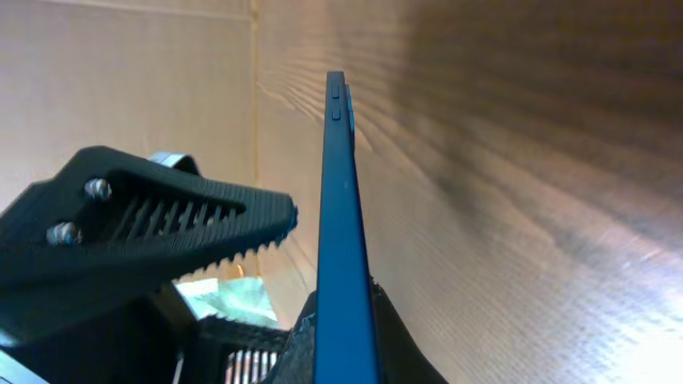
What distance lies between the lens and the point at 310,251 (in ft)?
1.494

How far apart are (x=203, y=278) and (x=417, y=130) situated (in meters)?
0.775

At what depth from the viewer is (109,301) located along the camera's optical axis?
0.086 meters

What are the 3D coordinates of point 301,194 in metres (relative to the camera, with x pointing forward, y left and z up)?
(0.471, 0.050, -0.006)

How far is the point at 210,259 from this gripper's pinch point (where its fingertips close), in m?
0.039

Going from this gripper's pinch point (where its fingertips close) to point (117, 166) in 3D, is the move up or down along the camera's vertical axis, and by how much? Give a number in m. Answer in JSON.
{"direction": "up", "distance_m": 0.042}

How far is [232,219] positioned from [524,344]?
143 mm

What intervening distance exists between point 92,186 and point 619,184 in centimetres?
17.2

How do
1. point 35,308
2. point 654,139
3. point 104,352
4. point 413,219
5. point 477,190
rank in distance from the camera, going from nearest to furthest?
point 35,308 < point 654,139 < point 104,352 < point 477,190 < point 413,219

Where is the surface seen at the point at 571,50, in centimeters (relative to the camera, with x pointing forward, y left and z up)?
(12.7, -8.7, 5.2)

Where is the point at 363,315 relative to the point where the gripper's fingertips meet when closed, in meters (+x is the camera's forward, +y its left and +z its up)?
(-0.030, -0.005, 0.011)

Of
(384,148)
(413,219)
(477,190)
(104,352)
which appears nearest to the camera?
(104,352)

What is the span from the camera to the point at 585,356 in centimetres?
13.2

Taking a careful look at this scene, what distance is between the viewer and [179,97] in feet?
2.204

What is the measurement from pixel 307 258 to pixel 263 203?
0.371 meters

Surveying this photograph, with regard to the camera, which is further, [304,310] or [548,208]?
[548,208]

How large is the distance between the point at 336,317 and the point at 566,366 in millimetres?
129

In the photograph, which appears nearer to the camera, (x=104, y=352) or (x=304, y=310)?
(x=304, y=310)

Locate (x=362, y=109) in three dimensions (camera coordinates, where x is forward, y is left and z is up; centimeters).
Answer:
(28.7, -2.0, 6.7)

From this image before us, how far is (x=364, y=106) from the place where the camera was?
28.2 centimetres

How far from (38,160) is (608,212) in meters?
0.810

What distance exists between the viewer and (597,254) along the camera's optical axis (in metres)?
0.125

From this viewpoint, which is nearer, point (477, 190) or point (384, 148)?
point (477, 190)

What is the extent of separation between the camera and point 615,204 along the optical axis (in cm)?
11.8

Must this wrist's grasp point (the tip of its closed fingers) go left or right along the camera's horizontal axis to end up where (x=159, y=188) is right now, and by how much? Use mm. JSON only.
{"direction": "left", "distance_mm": 58}

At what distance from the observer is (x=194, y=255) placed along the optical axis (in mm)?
94

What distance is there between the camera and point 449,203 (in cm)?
19.8
